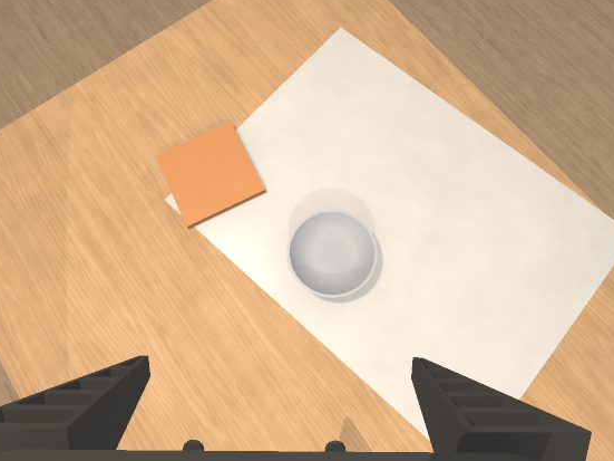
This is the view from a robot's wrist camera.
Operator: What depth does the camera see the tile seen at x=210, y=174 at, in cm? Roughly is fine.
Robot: 45 cm
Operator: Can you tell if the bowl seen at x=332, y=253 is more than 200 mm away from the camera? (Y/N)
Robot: Y
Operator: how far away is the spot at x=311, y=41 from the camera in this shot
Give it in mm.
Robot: 508 mm
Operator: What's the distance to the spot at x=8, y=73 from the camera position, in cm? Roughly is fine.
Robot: 158 cm
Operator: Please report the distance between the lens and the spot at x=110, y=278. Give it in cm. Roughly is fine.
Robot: 43 cm
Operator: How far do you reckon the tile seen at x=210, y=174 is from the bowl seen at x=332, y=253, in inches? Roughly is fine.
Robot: 7 in
